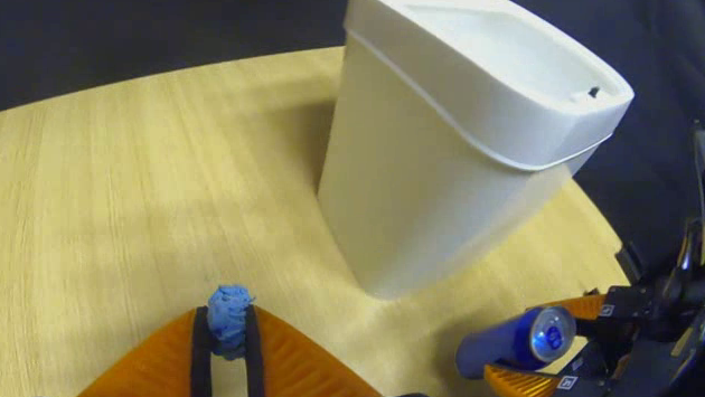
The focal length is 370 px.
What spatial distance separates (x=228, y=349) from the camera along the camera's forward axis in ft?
0.36

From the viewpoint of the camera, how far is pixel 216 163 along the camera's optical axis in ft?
1.09

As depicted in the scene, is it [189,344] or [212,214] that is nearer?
[189,344]

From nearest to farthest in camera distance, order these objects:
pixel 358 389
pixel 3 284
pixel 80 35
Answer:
pixel 358 389 → pixel 3 284 → pixel 80 35

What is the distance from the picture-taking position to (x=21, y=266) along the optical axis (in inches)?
8.02

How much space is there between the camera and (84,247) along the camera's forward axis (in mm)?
237

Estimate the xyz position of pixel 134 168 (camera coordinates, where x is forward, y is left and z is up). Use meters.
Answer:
(0.300, 0.210, 0.031)

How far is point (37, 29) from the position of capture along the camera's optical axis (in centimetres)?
23.5

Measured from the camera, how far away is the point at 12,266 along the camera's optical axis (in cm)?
20.0

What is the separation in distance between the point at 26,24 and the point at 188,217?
12.45 inches

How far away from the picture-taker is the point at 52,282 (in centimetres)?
20.8

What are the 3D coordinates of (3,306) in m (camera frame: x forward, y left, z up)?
(0.177, 0.268, -0.118)

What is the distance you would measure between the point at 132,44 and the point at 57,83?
0.375ft

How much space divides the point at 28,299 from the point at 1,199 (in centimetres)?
13.7

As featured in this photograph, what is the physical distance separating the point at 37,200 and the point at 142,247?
0.13 m

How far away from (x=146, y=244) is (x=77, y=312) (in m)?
0.09

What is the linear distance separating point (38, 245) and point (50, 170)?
0.10m

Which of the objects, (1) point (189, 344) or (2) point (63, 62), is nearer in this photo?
(1) point (189, 344)

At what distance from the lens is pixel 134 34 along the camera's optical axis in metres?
0.32

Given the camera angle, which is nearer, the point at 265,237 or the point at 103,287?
the point at 103,287

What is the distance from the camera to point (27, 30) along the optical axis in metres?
0.23

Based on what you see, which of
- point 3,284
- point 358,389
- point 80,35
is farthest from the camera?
point 80,35

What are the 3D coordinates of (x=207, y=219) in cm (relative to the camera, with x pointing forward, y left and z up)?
(29.1, 12.4, -2.3)
